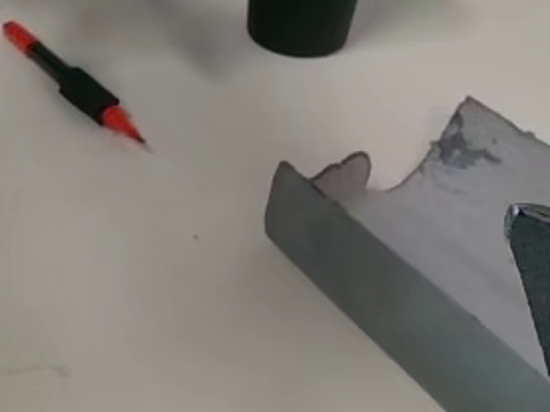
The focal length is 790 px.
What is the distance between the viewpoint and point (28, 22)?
43.8 cm

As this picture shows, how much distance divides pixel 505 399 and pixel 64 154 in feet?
0.683

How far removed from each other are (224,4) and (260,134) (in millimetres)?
135

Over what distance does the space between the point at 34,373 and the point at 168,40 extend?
0.781ft

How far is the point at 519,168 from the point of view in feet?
1.122

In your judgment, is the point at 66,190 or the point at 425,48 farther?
the point at 425,48

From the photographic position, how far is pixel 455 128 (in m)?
0.361

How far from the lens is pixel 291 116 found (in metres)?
0.395

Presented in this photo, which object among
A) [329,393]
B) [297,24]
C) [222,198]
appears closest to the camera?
[329,393]

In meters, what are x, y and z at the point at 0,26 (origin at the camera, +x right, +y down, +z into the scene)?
(-0.154, -0.102, 0.431)

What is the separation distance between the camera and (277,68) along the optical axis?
16.98 inches

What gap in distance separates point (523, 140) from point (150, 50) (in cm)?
19.8

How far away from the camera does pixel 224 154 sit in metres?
0.364

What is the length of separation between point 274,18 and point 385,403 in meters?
0.235

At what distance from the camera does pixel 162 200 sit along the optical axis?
334mm

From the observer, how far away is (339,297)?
0.970 feet

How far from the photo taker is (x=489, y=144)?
1.151ft

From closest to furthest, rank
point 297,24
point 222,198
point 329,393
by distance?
point 329,393
point 222,198
point 297,24

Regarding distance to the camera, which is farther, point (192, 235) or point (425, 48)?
point (425, 48)

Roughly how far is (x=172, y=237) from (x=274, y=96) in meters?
0.122

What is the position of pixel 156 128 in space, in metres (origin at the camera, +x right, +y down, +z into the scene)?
(-0.056, -0.037, 0.374)

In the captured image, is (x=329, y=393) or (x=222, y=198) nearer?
(x=329, y=393)

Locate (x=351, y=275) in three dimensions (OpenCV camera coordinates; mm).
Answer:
(26, 25, 287)
